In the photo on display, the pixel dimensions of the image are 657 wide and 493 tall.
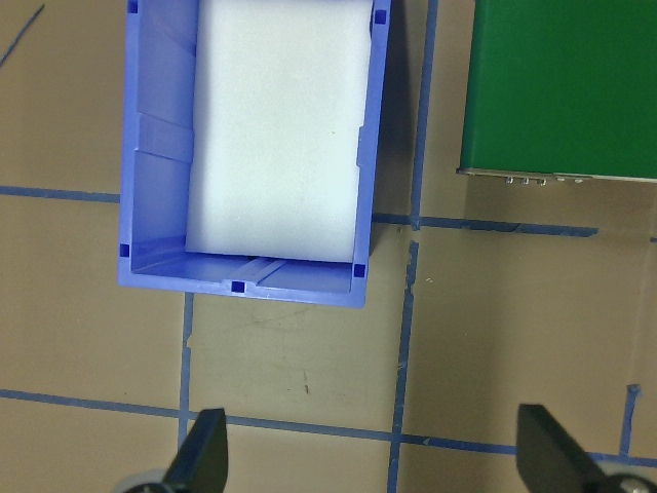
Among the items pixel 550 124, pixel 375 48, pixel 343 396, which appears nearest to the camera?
pixel 375 48

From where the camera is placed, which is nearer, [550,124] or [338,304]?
[338,304]

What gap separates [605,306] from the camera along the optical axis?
48.9 centimetres

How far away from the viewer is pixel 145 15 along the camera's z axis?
0.376 m

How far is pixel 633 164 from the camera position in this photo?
0.406 metres

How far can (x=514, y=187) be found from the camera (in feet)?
1.595

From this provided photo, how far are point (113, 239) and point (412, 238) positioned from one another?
0.332 meters

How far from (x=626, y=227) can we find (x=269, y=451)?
1.480ft

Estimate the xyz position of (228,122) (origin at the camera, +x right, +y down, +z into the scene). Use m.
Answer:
(-0.104, -0.124, 0.474)

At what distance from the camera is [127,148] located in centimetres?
38.0

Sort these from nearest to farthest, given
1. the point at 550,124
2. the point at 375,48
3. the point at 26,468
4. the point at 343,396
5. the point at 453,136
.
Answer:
the point at 375,48 → the point at 550,124 → the point at 453,136 → the point at 343,396 → the point at 26,468

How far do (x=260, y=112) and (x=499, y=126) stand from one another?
226 mm

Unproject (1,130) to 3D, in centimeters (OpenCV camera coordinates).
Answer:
(-37.4, -13.1, 53.4)

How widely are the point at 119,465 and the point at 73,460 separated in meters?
0.058

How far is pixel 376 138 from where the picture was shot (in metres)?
0.360

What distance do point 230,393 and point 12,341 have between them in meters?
0.268

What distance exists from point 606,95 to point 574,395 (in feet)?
0.996

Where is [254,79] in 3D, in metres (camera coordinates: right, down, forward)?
(-0.078, -0.165, 0.469)

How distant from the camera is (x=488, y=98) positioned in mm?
413

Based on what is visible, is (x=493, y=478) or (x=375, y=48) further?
(x=493, y=478)

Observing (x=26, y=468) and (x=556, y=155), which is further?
(x=26, y=468)

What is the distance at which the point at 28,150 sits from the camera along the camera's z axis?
1.748 ft

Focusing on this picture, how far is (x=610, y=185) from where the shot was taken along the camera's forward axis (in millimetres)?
477
